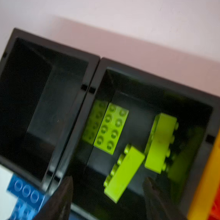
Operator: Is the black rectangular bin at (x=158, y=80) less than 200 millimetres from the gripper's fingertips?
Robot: Yes
